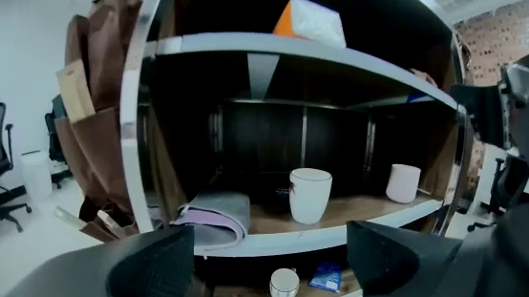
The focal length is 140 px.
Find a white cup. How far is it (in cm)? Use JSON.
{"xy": [310, 194], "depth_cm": 23.9}
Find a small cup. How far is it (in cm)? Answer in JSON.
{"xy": [284, 286], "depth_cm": 28.4}
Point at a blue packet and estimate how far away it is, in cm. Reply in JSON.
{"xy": [327, 275], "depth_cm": 37.6}
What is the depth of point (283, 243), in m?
0.225
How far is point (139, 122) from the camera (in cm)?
15.6
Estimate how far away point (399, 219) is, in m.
0.262
